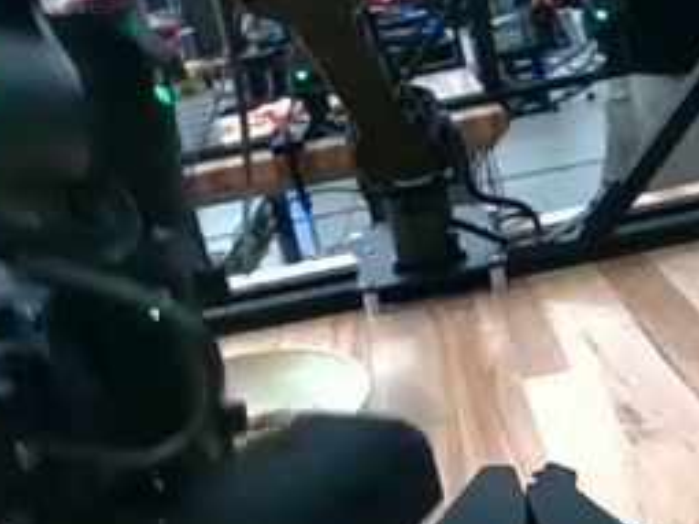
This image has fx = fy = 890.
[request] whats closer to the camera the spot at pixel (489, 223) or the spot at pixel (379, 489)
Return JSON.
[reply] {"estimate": "spot at pixel (379, 489)"}
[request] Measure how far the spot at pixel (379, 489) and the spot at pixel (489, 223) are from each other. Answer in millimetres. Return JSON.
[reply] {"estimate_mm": 650}
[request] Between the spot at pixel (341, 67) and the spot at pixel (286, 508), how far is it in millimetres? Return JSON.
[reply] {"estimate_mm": 459}
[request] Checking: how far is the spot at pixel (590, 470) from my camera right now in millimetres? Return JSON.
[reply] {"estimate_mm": 446}
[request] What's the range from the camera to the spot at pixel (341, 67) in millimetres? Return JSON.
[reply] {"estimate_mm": 618}
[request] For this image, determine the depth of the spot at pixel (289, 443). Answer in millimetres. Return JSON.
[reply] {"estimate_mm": 211}
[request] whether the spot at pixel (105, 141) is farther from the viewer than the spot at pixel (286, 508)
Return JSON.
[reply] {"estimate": true}
